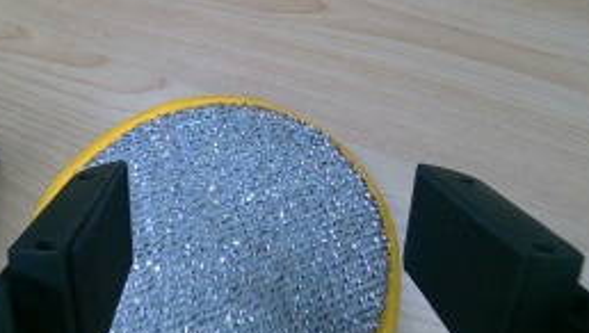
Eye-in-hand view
**Question:** How far is the table at 544,55 to the spot at pixel 138,297? In cm, please. A rough figure will do. Say it as you would aloud.
**Answer:** eighteen centimetres

**Question:** Could you estimate how far the table at 544,55 is from the camera? In cm, please. A rough figure will do. Say it as you would aloud.
**Answer:** twenty-one centimetres

**Question:** How far into the scene is the spot at pixel 471,215, counting from the camera? In cm, please. A rough figure will do. Say it as you would aloud.
**Answer:** nine centimetres

**Question:** how about the spot at pixel 505,30, is it farther than 52 centimetres from the camera
Write 1 for yes and 0 for no.
**Answer:** 0

**Question:** Find the distance between the spot at pixel 391,80 and the camera. In cm, please. A rough figure will do. Say it as you would aloud.
**Answer:** twenty centimetres

**Question:** Which one is closer up, the spot at pixel 138,297 or the spot at pixel 391,46?
**Answer:** the spot at pixel 138,297

**Question:** Estimate the distance that separates the spot at pixel 391,80 and the spot at pixel 505,30. In cm, please. A rough figure will do. Say it as you would aloud.
**Answer:** five centimetres

**Question:** Estimate the real-world distance between the spot at pixel 259,23 and the spot at pixel 471,215. In cm, please. A rough figure will do. Say it as you would aloud.
**Answer:** sixteen centimetres

